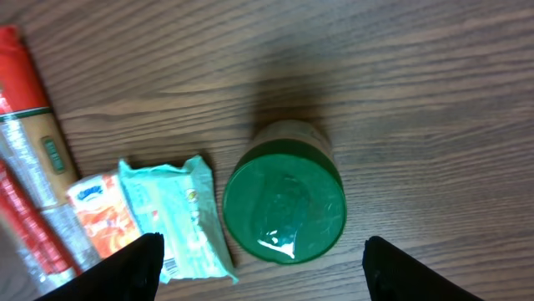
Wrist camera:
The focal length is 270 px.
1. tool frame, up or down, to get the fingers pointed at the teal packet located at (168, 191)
Down.
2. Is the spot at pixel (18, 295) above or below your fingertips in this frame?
Below.
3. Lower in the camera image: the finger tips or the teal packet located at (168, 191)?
The finger tips.
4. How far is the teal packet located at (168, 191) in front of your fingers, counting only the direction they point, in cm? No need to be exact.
11 cm.
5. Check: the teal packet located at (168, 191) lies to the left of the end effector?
Yep.
